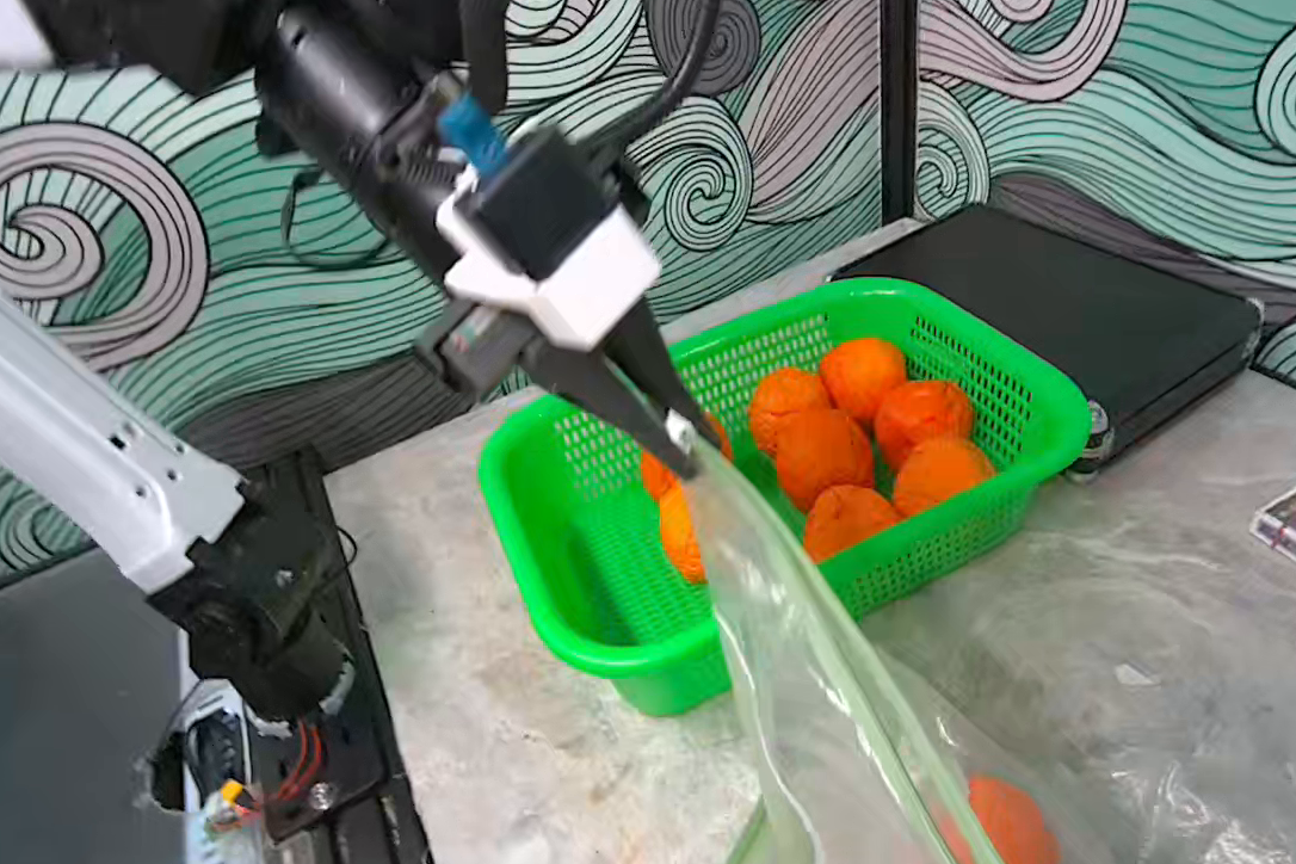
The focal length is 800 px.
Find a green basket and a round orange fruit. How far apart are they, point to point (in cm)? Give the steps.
Green basket: pixel (594, 594), depth ≈ 57.1 cm
Round orange fruit: pixel (929, 411), depth ≈ 57.3 cm
Gap in the image plane ≈ 26.7 cm
Depth gap = 57.3 - 57.1 = 0.2 cm
Straight-line distance = √(gap in the image plane² + depth gap²) = √(26.7² + 0.2²) = 26.7 cm
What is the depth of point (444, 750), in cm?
50.4
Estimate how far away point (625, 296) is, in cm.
22.3
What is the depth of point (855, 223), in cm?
92.8
